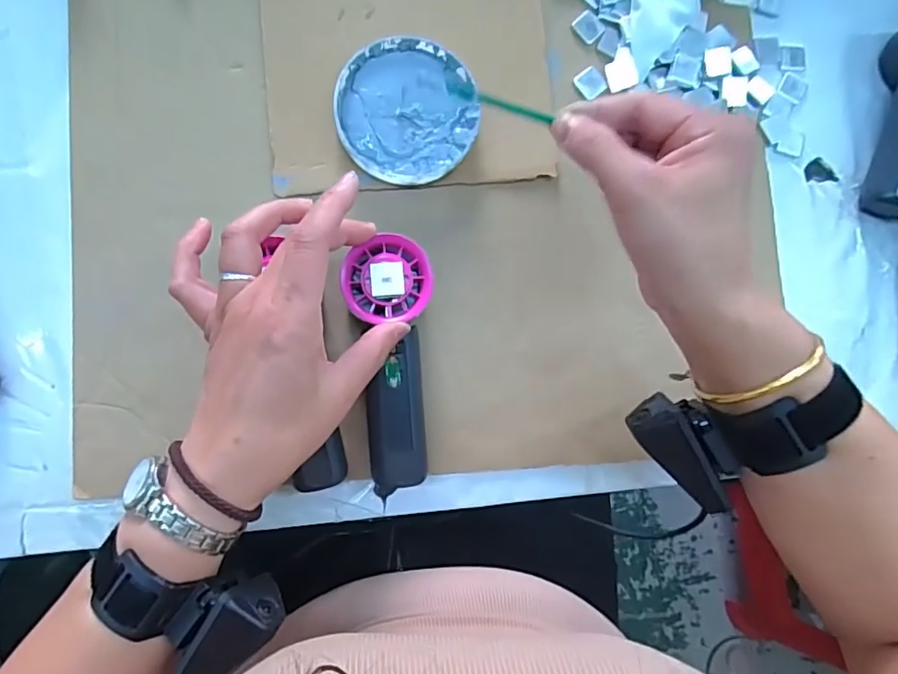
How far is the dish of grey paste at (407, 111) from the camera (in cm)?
39.3
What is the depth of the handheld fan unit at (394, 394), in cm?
35.8
